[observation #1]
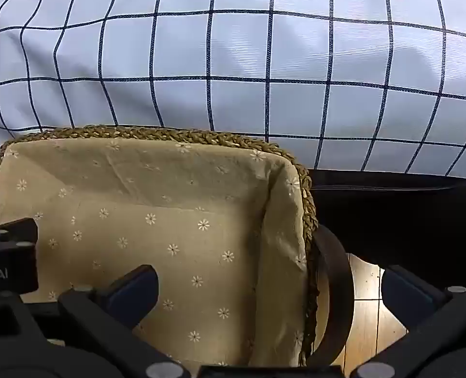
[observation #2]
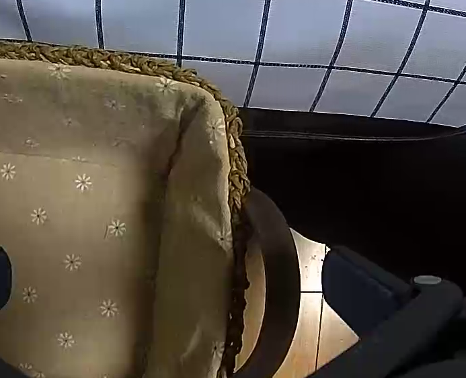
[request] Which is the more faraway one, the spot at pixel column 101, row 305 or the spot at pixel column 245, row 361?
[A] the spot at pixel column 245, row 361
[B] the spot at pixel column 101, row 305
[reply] B
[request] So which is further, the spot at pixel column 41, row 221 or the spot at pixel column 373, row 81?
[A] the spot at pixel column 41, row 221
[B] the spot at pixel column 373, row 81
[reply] A
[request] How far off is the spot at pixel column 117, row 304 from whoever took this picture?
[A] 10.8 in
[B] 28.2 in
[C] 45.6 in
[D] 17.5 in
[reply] A
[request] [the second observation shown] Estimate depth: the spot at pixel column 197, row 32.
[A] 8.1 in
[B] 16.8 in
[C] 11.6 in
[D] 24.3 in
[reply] A
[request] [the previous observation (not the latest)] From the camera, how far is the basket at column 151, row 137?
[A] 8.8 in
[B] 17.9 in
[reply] A
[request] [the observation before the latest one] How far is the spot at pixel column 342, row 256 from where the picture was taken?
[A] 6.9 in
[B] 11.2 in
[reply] A
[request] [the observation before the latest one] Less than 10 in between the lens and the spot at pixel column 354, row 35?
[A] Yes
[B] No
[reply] A
